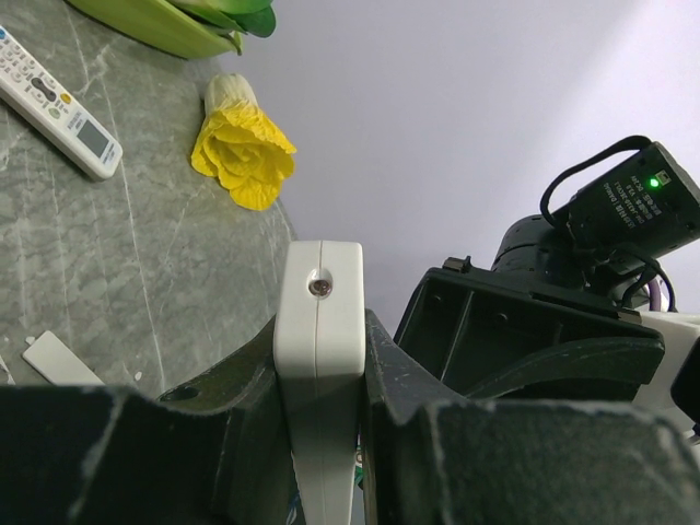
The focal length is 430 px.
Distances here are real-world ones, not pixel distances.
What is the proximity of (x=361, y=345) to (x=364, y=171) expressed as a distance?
751 mm

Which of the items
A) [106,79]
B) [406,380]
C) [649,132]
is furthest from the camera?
[649,132]

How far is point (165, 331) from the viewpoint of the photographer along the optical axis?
372 millimetres

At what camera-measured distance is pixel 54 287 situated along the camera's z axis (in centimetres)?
28.6

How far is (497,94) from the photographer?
2.493 ft

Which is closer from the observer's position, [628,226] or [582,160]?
[628,226]

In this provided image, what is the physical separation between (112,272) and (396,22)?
67.2 cm

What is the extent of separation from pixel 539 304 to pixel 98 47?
49.6cm

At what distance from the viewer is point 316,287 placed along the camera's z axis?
9.7 cm

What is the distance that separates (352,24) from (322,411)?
2.711ft

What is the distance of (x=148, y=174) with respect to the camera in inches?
17.32

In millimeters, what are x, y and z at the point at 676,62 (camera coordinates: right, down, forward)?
(560, -345, 723)

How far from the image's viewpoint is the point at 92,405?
0.109 feet

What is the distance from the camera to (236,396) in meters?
0.08

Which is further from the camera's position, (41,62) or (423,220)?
(423,220)

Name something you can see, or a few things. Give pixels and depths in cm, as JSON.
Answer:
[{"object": "remote control", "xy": [318, 317], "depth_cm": 9.0}]

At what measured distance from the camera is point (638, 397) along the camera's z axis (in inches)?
7.51

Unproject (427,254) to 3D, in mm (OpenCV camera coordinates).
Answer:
(150, -21, 822)
